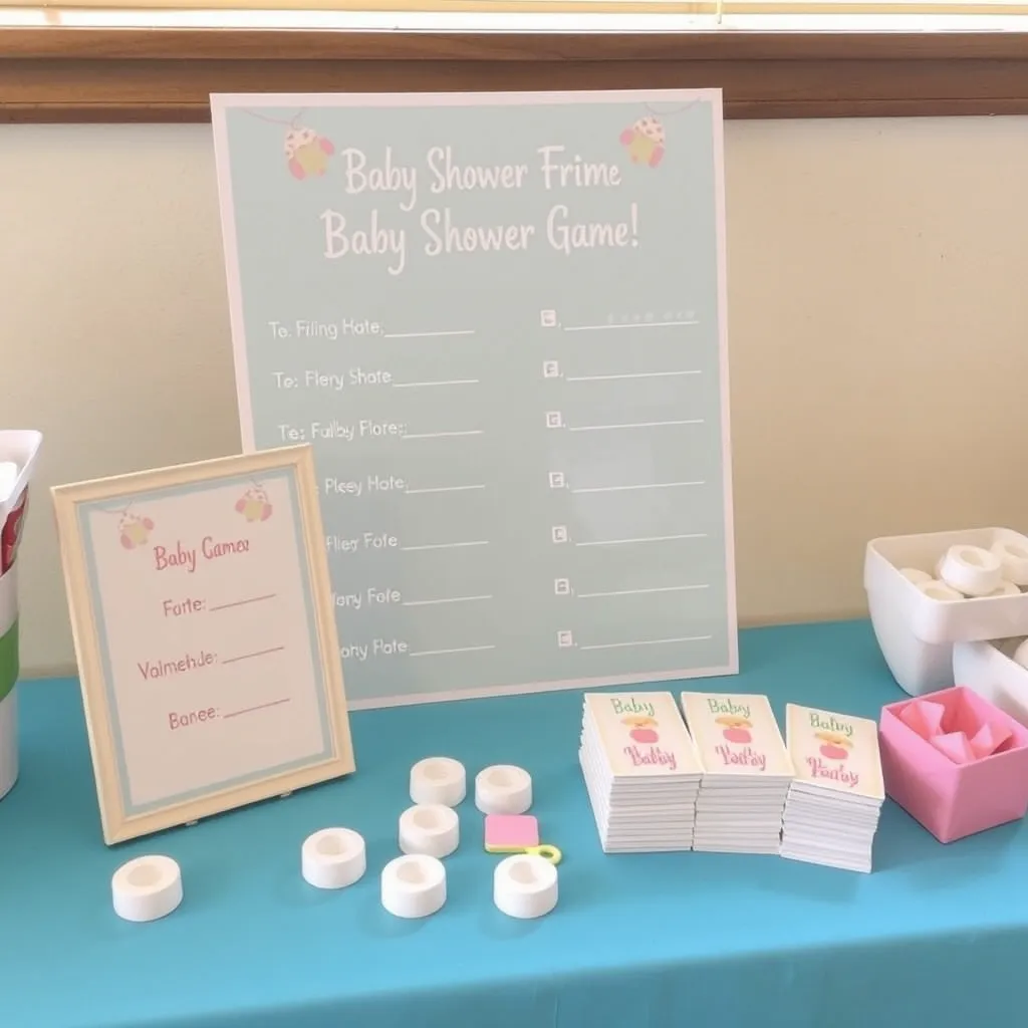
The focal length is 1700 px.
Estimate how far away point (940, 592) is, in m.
1.323
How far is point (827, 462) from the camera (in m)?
1.509
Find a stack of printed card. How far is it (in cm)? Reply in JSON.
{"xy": [832, 789], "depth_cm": 114.1}
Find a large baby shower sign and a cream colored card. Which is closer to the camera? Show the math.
Large baby shower sign: pixel (495, 373), depth ≈ 131.0 cm
Cream colored card: pixel (205, 637), depth ≈ 119.0 cm
Depths: 119.0 < 131.0
Closer to the camera: cream colored card
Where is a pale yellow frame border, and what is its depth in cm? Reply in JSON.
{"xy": [90, 635], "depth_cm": 115.0}
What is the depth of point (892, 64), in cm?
139.7
